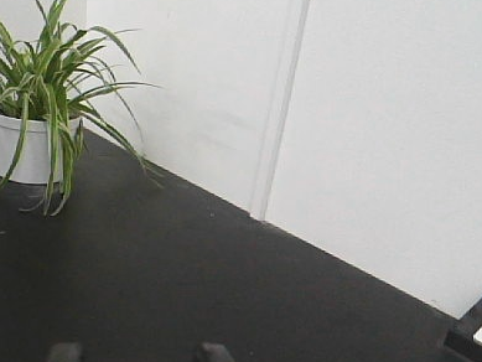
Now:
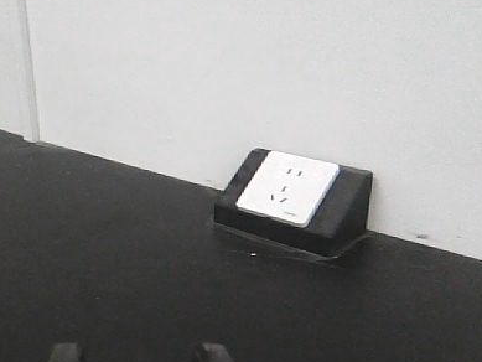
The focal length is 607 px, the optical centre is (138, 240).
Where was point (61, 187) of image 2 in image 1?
[293, 274]
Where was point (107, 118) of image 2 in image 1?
[340, 220]
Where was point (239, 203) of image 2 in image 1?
[477, 337]
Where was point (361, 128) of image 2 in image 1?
out of view
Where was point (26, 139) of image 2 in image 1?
[252, 216]
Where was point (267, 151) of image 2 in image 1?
out of view
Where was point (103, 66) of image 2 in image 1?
[351, 176]
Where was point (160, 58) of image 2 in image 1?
[414, 185]
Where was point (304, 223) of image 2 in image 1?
out of view
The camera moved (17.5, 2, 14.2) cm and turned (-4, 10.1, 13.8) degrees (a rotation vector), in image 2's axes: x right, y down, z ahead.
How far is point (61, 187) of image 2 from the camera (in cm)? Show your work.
Match in image 1: (293, 274)
Lens distortion: small
With the camera's turn undone = (293, 274) rotated by (4, -10.1, -13.8) degrees = (182, 207)
Disparity in x = 182 - 61 = 121 px
Pixels from centre = 182 - 138 = 44 px
Depth = (focal length * move right - pixels from centre * move ahead) / disparity = (607 * 17.5 - 44 * 14.2) / 121 = (10622.5 - 624.8) / 121 = 9997.7 / 121 = 82.6 cm
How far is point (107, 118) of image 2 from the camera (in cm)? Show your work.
Match in image 1: (340, 220)
Lens distortion: small
With the camera's turn undone = (340, 220) rotated by (4, -10.1, -13.8) degrees = (213, 146)
Disparity in x = 213 - 107 = 106 px
Pixels from centre = 213 - 138 = 75 px
Depth = (focal length * move right - pixels from centre * move ahead) / disparity = (607 * 17.5 - 75 * 14.2) / 106 = (10622.5 - 1065) / 106 = 9557.5 / 106 = 90.2 cm
